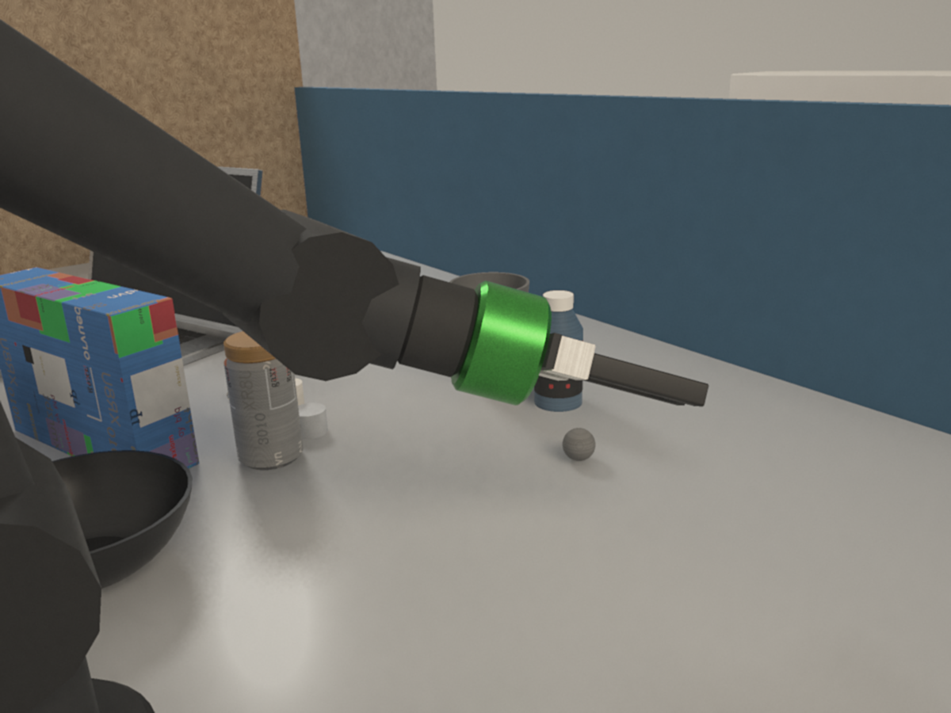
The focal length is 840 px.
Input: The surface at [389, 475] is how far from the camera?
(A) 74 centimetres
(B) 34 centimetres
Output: A
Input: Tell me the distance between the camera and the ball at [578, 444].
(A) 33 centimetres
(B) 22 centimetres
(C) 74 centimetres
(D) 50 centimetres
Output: C
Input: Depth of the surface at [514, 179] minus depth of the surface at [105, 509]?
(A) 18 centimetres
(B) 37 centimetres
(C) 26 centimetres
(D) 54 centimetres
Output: D
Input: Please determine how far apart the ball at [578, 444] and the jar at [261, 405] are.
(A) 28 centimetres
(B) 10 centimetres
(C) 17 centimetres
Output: A
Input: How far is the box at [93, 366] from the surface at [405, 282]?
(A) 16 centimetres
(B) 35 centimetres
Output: B
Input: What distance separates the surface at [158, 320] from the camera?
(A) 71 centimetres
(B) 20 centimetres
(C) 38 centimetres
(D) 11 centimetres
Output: A
